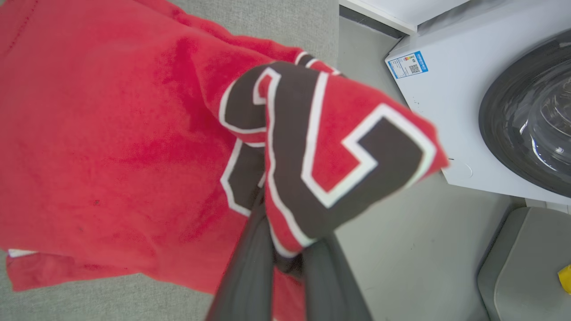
Prompt: ok so point <153, 298> and point <326, 20>, which one is further away from the camera in this shot
Response: point <326, 20>

Prompt: Give me the depth of point <161, 306>.
Response: 16 cm

Prompt: Given point <280, 13> and point <128, 298>, return the one farther from the camera.
Response: point <280, 13>

Prompt: Need depth of point <224, 20> from the camera.
Response: 17 cm

Prompt: How far is point <255, 29> from me, looking through this camera?
Response: 18 cm

